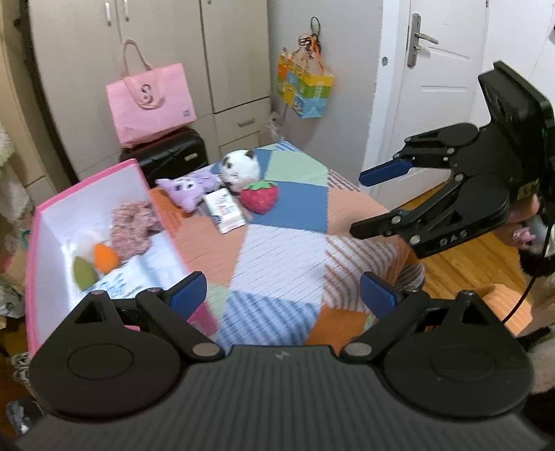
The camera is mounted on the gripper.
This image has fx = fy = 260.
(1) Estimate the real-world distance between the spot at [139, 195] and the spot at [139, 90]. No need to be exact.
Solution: 62 centimeters
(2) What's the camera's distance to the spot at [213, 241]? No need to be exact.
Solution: 38 centimeters
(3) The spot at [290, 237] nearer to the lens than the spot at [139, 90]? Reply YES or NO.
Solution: YES
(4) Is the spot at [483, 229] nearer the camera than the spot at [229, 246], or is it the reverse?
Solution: the spot at [483, 229]
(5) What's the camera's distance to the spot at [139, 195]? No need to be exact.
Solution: 40 centimeters
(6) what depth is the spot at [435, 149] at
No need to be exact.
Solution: 20 centimeters
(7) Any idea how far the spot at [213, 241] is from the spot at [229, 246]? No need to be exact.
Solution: 3 centimeters
